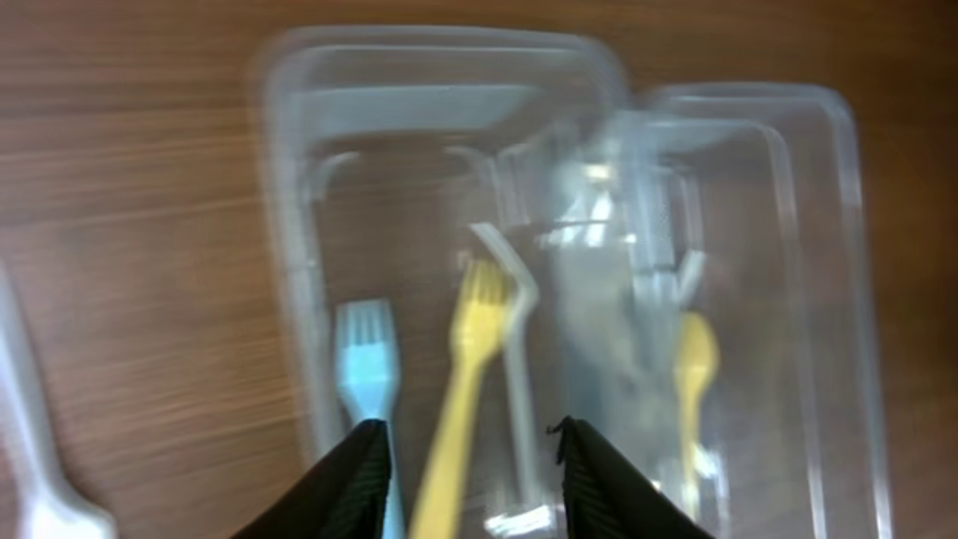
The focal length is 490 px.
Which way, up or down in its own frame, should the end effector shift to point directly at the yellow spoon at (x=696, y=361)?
In the gripper's own frame, pointing straight at the yellow spoon at (x=696, y=361) requires the gripper to move down.

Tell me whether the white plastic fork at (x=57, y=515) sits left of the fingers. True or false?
True

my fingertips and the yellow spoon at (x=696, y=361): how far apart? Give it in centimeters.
25.2 cm.

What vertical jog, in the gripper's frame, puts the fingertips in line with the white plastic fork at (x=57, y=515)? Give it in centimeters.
The up/down move of the end effector in its own frame that lines it up with the white plastic fork at (x=57, y=515) is 10.8 cm down.

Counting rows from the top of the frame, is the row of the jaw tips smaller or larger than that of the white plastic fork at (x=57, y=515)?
The row number is smaller for the jaw tips.

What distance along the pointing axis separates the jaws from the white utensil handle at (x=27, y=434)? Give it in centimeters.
Looks like 7.8 cm.

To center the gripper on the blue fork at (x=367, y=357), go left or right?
Hmm, left.

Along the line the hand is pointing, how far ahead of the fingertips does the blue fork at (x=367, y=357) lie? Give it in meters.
I'd say 0.130 m.

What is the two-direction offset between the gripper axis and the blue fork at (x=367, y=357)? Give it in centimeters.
The in-plane displacement from the gripper axis to the blue fork at (x=367, y=357) amounts to 5.6 cm to the left and 7.5 cm down.

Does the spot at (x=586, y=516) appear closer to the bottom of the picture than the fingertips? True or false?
True.

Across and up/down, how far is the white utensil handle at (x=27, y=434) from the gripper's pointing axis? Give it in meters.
It's 0.187 m to the left and 0.077 m down.

